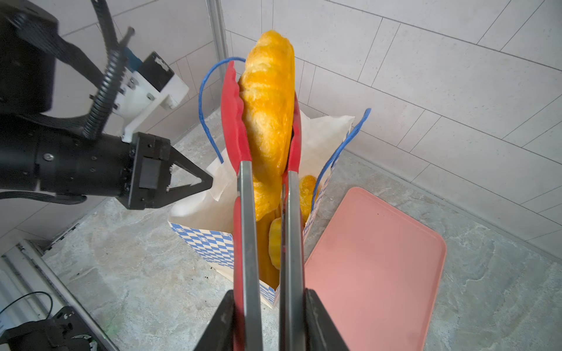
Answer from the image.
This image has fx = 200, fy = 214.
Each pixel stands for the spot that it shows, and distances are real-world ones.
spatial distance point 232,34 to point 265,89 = 67.6 centimeters
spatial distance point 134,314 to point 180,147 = 43.8 centimeters
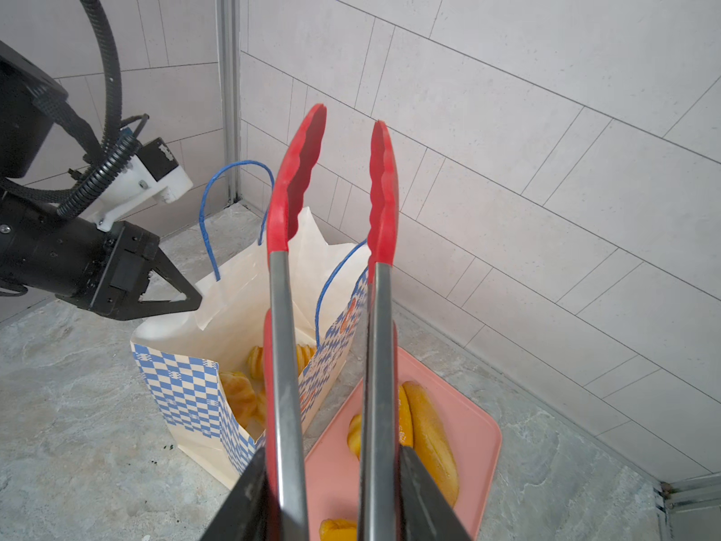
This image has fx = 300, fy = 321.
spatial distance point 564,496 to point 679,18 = 65.4 centimeters
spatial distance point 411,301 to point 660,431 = 51.1 centimeters
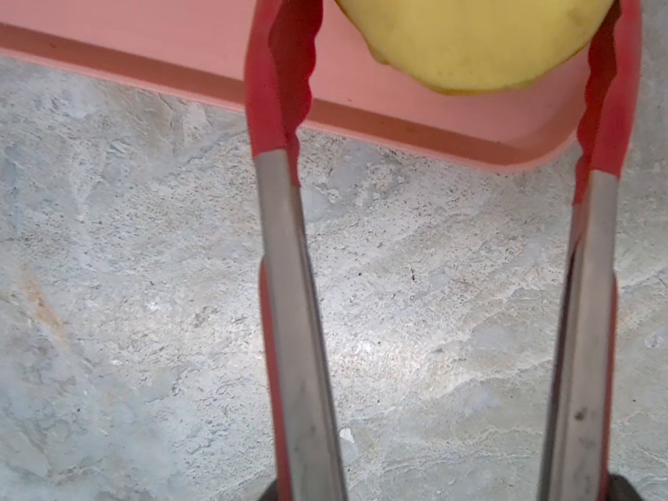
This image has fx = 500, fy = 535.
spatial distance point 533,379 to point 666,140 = 10.6 centimeters
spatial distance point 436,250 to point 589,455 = 12.7 centimeters
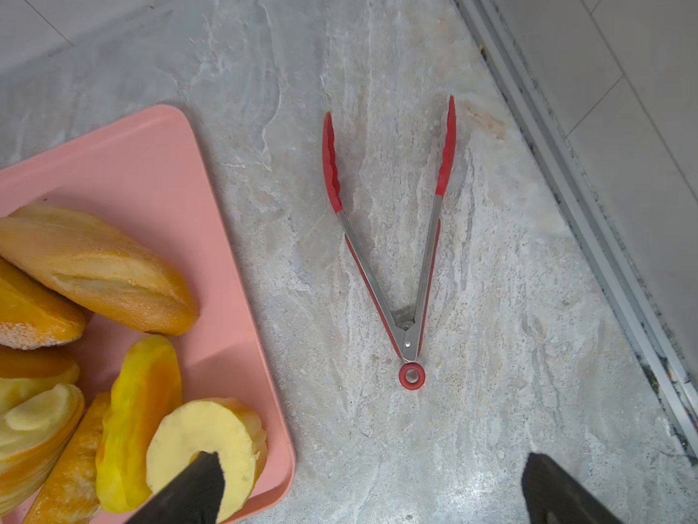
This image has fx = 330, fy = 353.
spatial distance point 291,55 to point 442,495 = 43.3 centimeters
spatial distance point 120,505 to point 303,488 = 13.9 centimeters
